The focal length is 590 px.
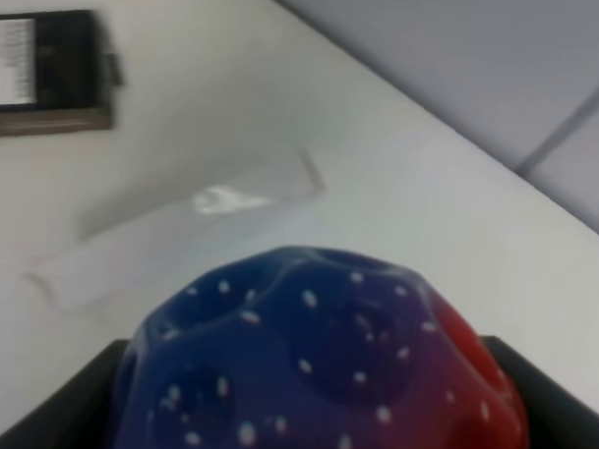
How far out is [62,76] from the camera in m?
0.387

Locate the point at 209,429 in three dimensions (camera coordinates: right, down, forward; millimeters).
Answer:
(-12, 26, 76)

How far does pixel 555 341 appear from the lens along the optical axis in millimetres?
363

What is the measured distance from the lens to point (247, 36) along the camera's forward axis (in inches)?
16.54

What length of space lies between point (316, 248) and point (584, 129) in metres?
0.168

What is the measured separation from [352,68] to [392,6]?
55 mm

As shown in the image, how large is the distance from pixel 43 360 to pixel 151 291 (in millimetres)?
75

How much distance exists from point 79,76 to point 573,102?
300 millimetres

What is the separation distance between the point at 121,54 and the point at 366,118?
17.6 cm

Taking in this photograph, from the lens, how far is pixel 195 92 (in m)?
0.408

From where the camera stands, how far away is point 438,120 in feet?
1.318

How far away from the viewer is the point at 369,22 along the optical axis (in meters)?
0.400

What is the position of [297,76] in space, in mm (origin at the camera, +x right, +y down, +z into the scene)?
(-1, -103, 411)

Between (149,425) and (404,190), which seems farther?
(404,190)

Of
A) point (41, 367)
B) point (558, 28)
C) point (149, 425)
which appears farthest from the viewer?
point (41, 367)

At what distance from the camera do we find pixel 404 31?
38.3 cm

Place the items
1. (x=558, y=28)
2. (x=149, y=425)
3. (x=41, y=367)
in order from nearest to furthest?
1. (x=149, y=425)
2. (x=558, y=28)
3. (x=41, y=367)

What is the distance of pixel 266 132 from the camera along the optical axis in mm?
400

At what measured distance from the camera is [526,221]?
1.254ft

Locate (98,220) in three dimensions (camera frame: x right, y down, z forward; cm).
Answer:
(-13.0, -0.3, 38.4)

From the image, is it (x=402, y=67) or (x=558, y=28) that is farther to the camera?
(x=402, y=67)

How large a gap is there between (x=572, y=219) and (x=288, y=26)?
23.2 cm
